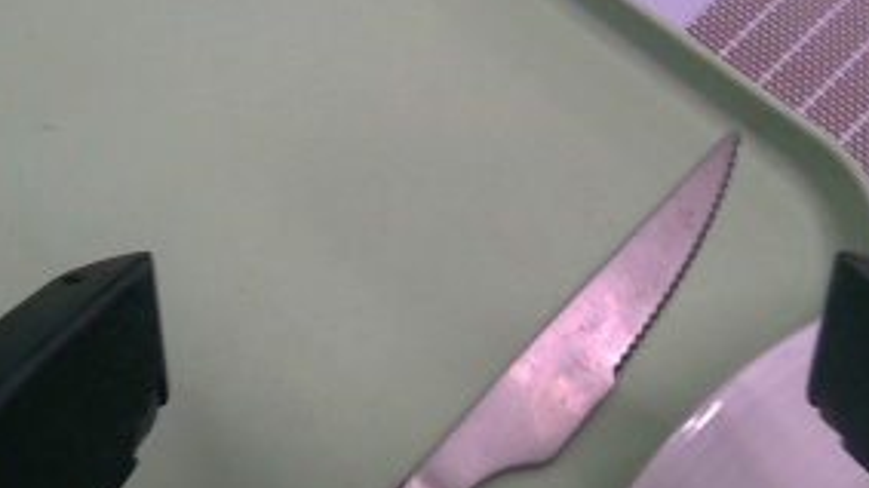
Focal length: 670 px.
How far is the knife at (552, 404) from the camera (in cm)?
15.2
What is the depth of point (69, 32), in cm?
20.9
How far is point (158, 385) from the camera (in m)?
0.089
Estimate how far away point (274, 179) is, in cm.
18.5
